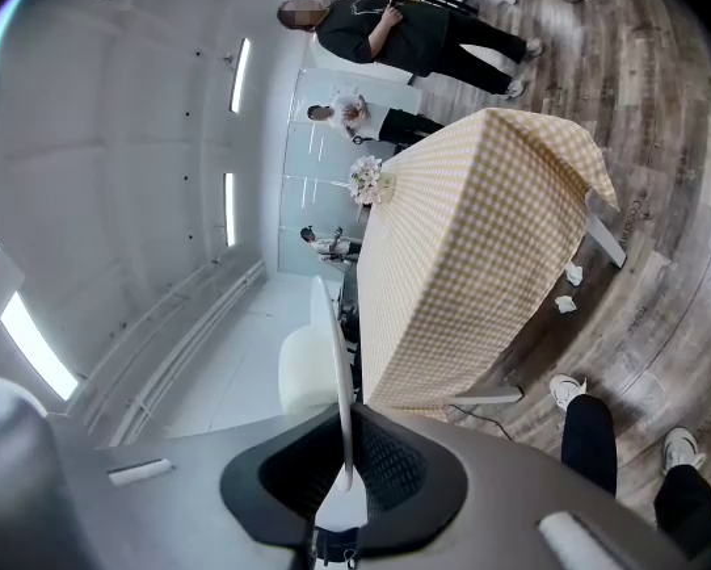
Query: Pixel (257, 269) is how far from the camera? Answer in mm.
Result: about 4313 millimetres
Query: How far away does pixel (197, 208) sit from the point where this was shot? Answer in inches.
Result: about 115.3 inches
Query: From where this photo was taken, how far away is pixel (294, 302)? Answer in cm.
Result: about 404.1 centimetres
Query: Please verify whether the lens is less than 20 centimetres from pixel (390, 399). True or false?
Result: false
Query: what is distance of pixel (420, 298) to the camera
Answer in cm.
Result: about 39.4 centimetres
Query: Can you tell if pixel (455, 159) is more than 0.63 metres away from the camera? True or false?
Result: false
